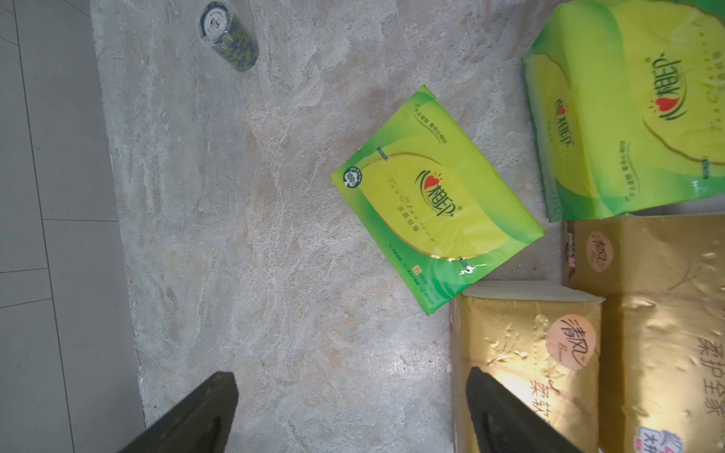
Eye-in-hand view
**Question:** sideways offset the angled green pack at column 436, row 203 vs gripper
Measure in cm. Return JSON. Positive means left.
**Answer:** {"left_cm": -5.8}

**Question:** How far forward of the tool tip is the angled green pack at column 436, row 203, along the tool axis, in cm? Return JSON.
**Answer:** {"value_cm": 10.6}

